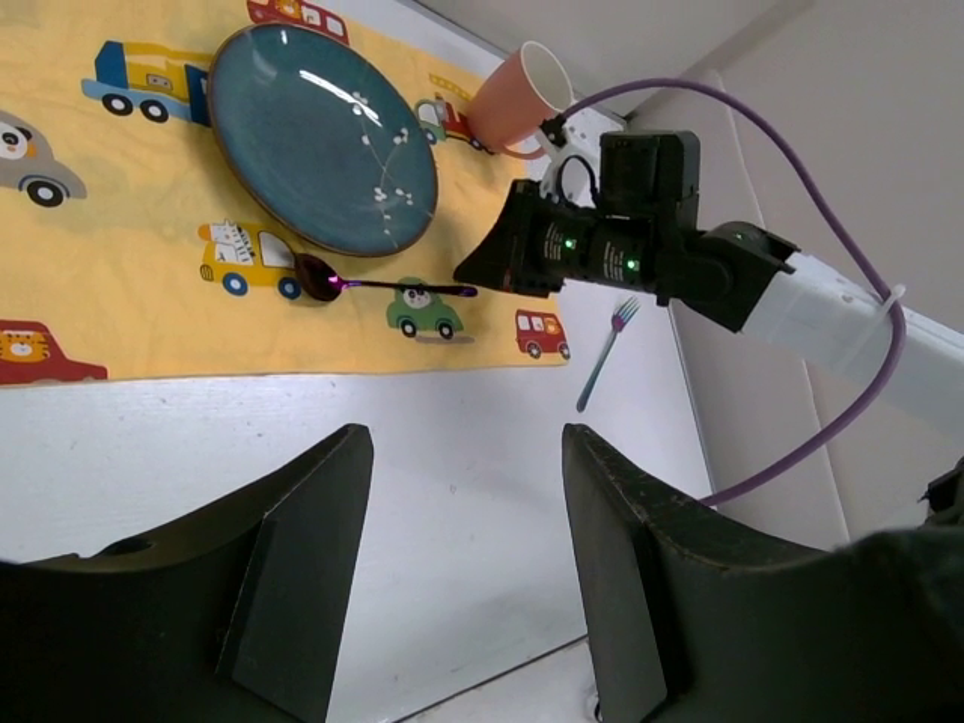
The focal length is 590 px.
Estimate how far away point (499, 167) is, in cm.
69.1
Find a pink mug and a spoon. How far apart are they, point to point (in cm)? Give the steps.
Pink mug: pixel (527, 91), depth ≈ 60.5 cm
Spoon: pixel (320, 279), depth ≈ 47.1 cm
Offset across the image ≈ 27.8 cm
Depth offset = 60.5 - 47.1 = 13.4 cm
Straight-line distance = √(offset across the image² + depth offset²) = √(27.8² + 13.4²) = 30.9 cm
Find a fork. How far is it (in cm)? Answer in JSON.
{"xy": [627, 309], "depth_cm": 79.7}
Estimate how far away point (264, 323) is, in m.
0.44
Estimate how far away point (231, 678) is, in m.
0.07
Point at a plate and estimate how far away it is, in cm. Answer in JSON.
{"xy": [320, 136], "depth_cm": 51.3}
